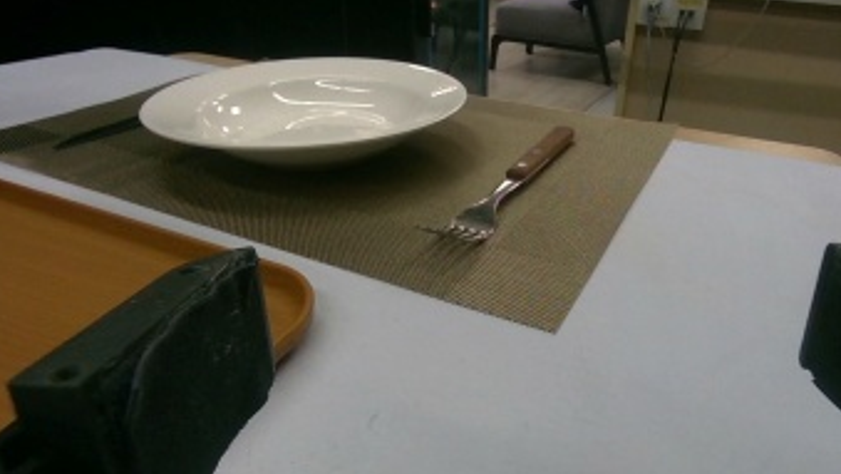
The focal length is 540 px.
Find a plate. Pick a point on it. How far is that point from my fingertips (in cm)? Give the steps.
Where the fingertips would meet: pixel (540, 306), depth ≈ 11.2 cm
Plate: pixel (303, 112), depth ≈ 42.5 cm
Forward = object depth − fingertip depth = 42.5 − 11.2 = 31.3 cm
Right of the fingertips ≈ -16.2 cm
Down from the fingertips ≈ -13.5 cm
Straight-line distance = √(forward² + right² + down²) = √(31.3² + (-16.2)² + (-13.5)²) = 37.7 cm
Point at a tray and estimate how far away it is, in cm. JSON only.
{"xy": [65, 256], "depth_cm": 25.2}
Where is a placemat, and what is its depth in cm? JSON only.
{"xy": [338, 214], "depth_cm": 30.3}
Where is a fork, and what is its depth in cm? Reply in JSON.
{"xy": [475, 224], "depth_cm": 29.5}
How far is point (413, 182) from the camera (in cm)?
34.2
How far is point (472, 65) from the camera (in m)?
2.047
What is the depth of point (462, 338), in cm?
21.7
